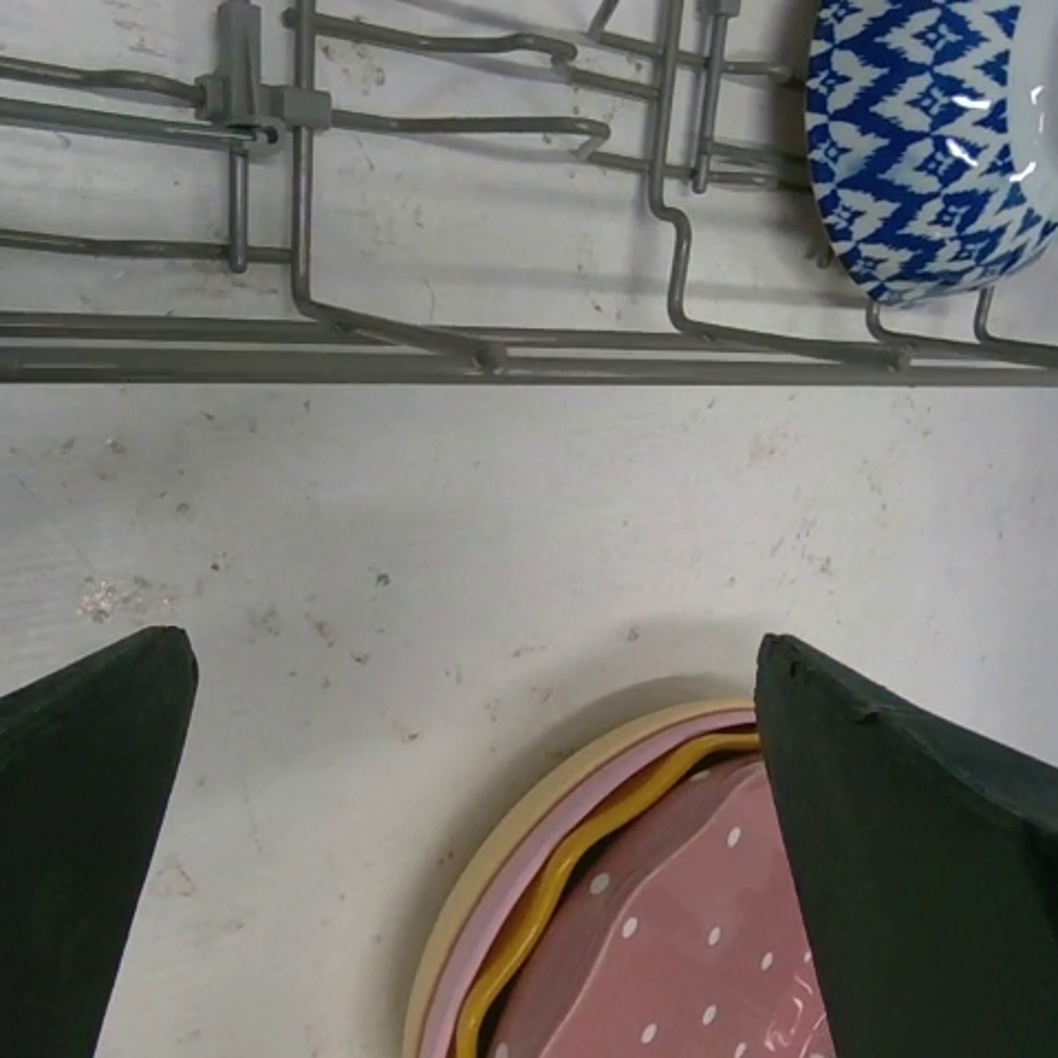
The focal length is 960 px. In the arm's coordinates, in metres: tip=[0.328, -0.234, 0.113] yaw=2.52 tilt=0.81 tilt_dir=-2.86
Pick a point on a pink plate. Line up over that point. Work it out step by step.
Pink plate: at (668, 970)
Where the gripper would land: (256, 511)
Offset right in the image ≈ 0.084 m
Offset up in the image ≈ -0.126 m
Image right, in the arm's axes = (cos(yaw), sin(yaw)) = (cos(2.52), sin(2.52)) = (-0.813, 0.582)
Image up, in the arm's axes = (-sin(yaw), cos(yaw)) = (-0.582, -0.813)
Move = offset right × image right + offset up × image up = 0.084 × (-0.813, 0.582) + (-0.126) × (-0.582, -0.813) = (0.005, 0.151) m
New position = tip + move = (0.328, -0.234) + (0.005, 0.151) = (0.333, -0.083) m
Distance to move = √(0.005² + 0.151²) = 0.151 m
Lined up before the move (within 0.02 m)? 0.151 ≥ 0.02, so no
